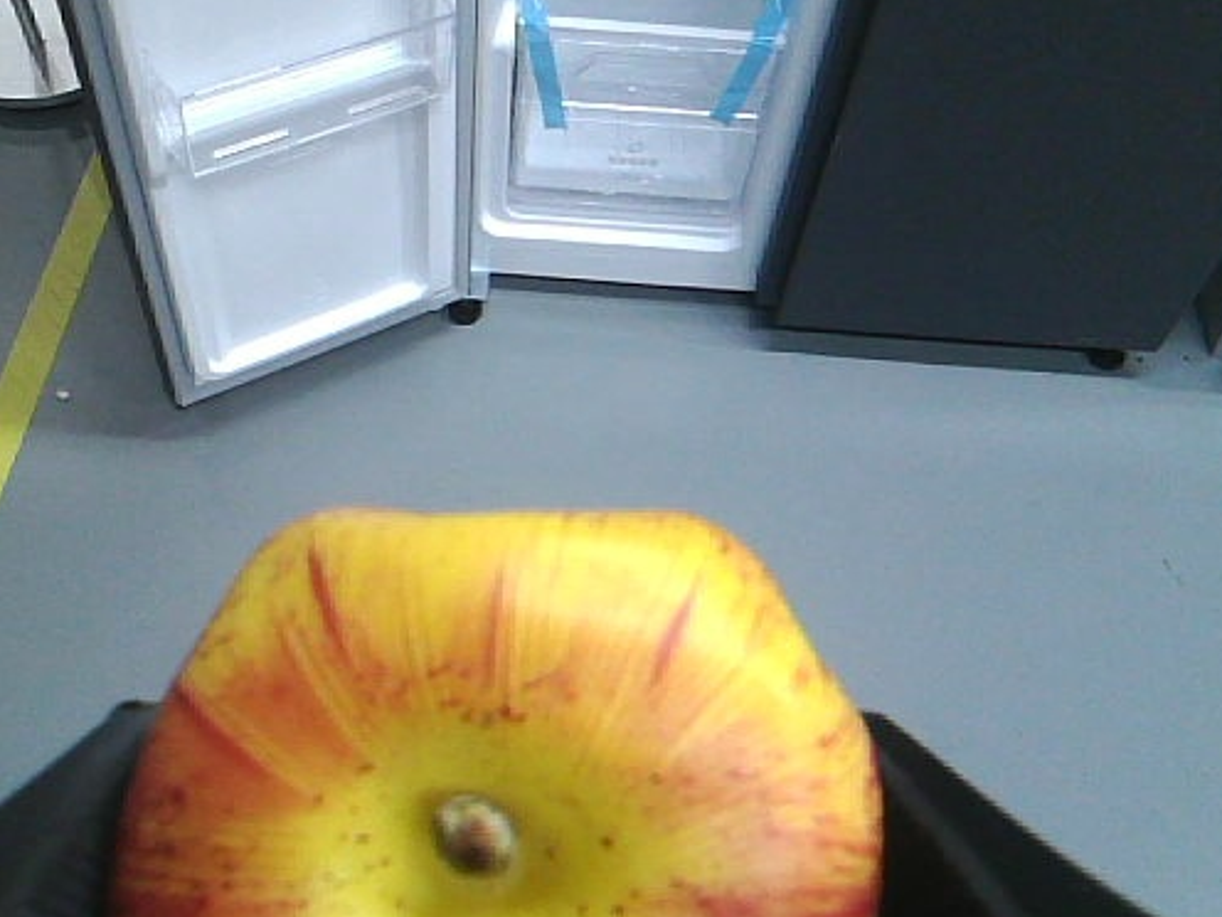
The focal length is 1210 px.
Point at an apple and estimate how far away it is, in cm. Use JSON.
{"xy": [501, 819], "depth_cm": 9.7}
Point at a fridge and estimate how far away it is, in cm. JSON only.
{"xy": [353, 129], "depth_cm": 121.1}
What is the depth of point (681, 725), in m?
0.10
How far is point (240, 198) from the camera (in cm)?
120.0
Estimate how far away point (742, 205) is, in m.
1.48
